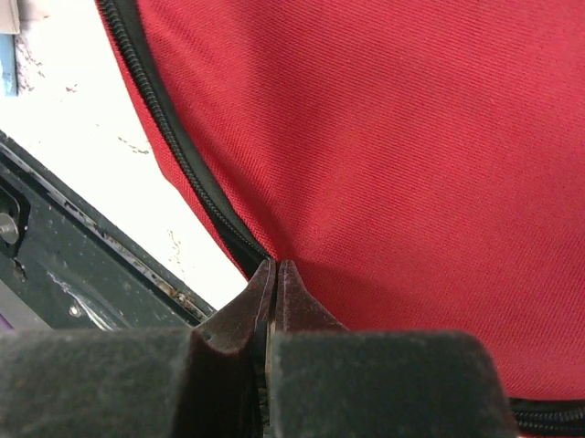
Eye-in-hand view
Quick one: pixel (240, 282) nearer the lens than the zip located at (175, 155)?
no

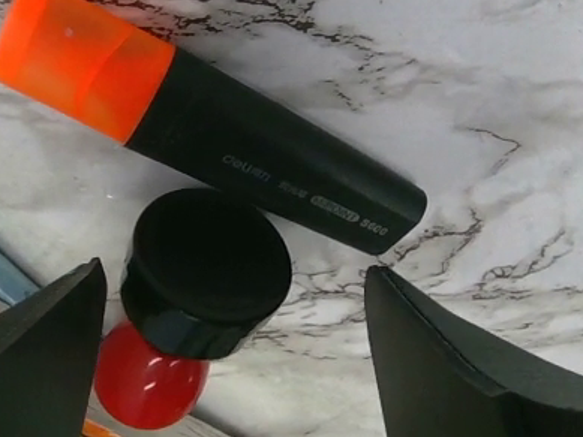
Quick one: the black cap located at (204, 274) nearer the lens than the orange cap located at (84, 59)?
no

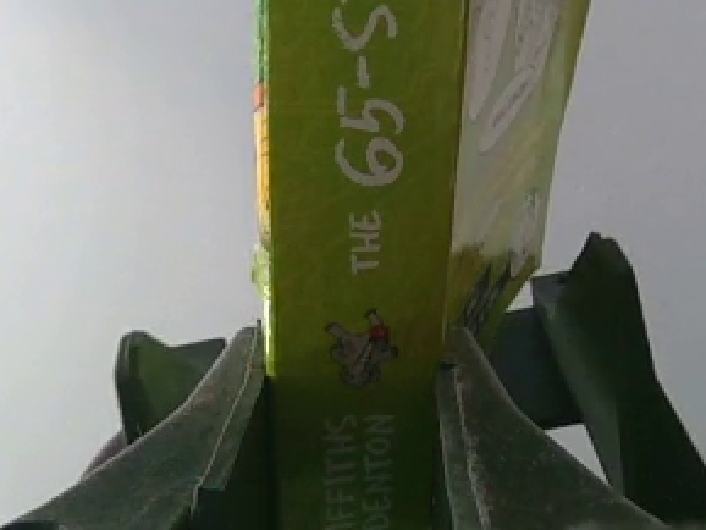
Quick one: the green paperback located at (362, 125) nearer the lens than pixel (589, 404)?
yes

